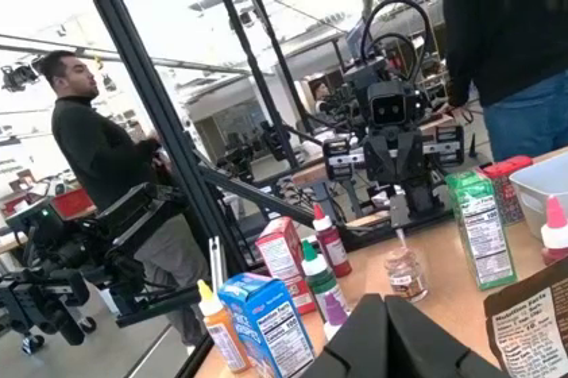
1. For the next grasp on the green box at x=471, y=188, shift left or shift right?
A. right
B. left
A
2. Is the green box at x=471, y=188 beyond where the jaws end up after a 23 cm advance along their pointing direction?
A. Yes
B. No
A
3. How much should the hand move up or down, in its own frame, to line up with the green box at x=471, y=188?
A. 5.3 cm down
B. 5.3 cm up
A
